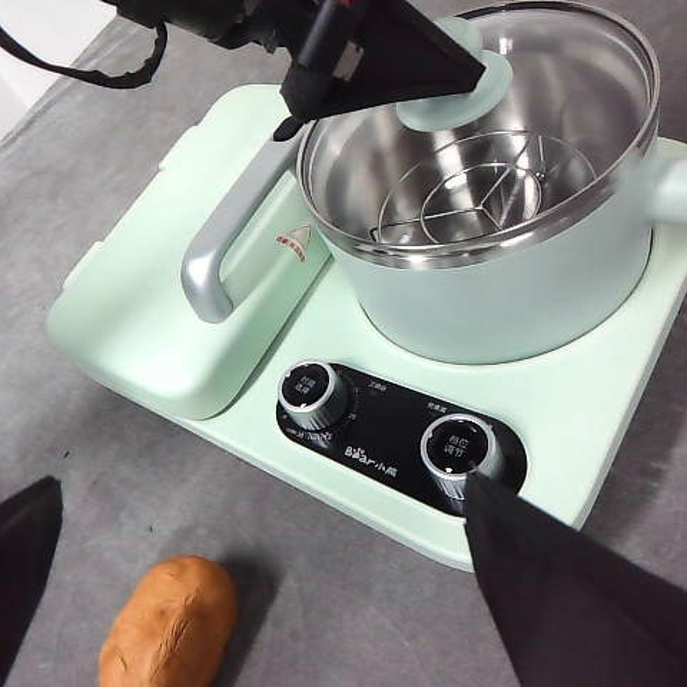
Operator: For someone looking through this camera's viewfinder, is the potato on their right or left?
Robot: Left
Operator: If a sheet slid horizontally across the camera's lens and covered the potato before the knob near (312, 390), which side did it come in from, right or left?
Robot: Left
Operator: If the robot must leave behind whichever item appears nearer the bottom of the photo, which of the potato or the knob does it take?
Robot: The knob
